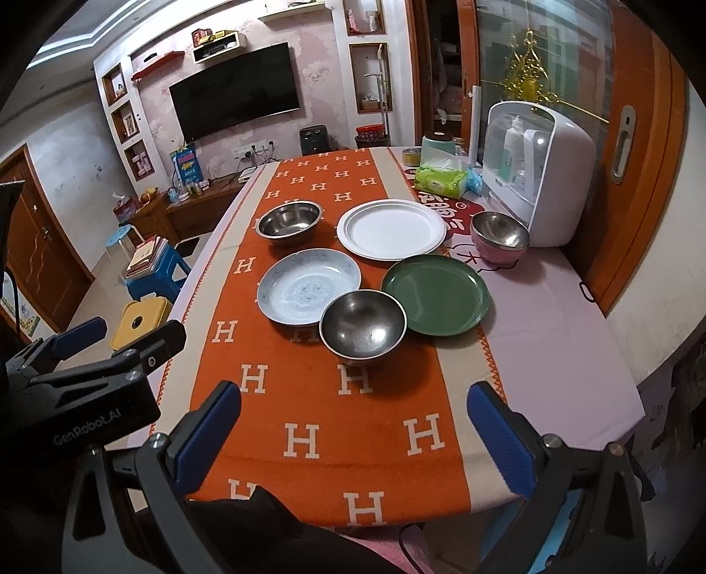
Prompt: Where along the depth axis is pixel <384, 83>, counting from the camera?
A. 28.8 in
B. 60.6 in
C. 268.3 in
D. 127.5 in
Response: B

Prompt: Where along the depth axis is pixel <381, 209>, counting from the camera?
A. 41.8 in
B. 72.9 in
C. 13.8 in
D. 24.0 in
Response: D

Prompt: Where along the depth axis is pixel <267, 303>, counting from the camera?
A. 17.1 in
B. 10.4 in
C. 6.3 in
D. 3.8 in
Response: A

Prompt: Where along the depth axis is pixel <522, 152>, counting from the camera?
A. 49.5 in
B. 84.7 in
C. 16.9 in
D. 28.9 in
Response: C

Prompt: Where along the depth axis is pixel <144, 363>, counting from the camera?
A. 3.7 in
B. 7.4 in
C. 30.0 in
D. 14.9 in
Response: A

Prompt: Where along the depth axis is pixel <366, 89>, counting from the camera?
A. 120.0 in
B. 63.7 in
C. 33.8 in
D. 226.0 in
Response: B

